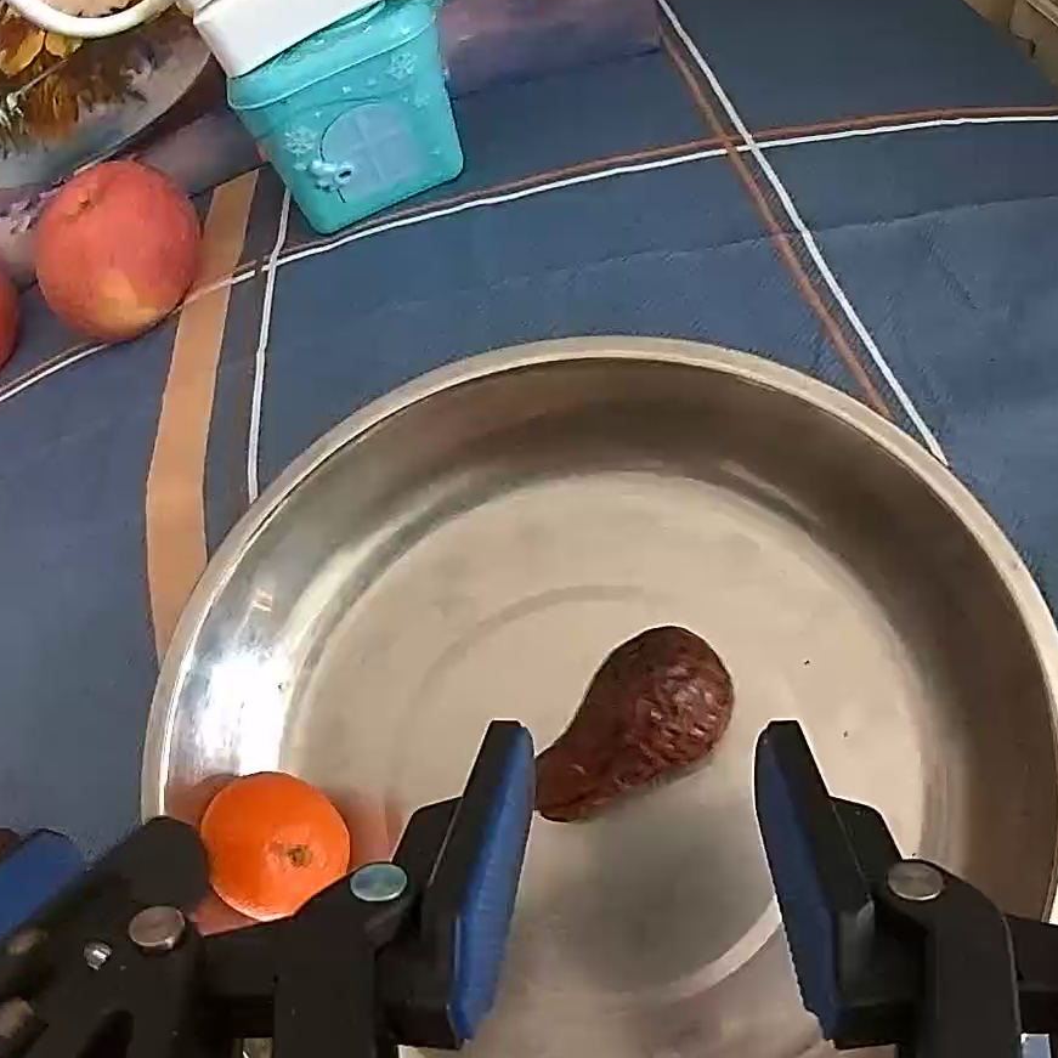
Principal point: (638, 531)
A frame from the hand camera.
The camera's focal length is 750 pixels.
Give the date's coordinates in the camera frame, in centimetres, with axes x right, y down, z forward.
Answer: (0.0, 3.6, 15.3)
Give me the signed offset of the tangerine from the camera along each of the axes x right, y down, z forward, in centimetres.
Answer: (-8.4, 6.8, 14.9)
